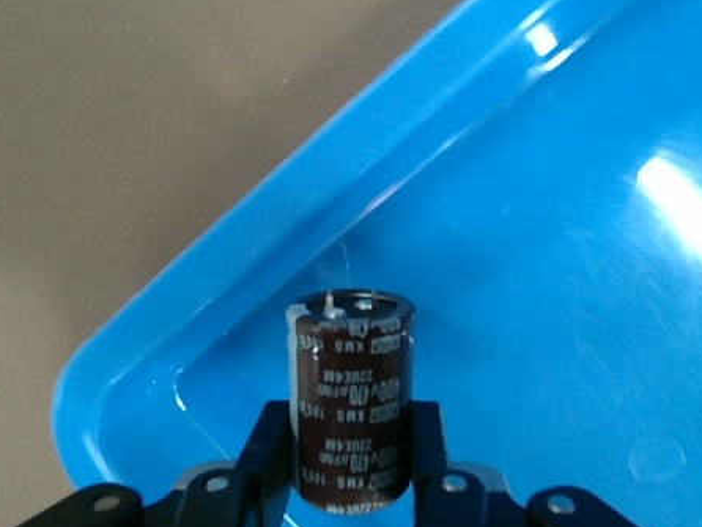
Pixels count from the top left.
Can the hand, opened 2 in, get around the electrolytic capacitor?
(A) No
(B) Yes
(B)
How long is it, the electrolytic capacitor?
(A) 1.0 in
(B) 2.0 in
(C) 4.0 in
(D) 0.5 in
(B)
